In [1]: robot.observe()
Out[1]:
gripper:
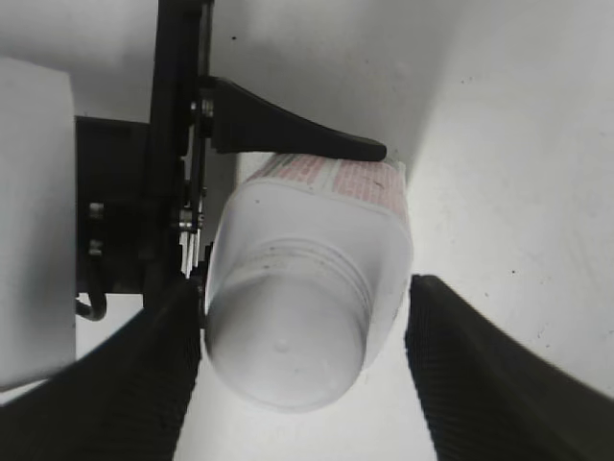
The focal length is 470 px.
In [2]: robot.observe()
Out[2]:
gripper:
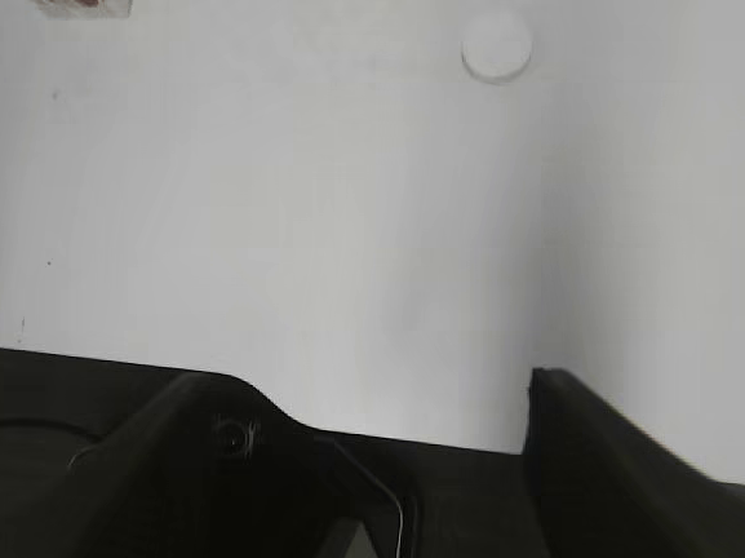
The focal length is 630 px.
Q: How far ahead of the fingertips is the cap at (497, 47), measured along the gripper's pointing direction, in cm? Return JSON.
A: {"answer_cm": 29.1}
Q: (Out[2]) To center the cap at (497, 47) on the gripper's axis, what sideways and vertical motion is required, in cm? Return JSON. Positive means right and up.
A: {"right_cm": 7.8, "up_cm": 4.7}
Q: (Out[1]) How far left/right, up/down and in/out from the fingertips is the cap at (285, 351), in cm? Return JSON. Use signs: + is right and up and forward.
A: {"right_cm": -0.5, "up_cm": -0.2, "forward_cm": -1.3}
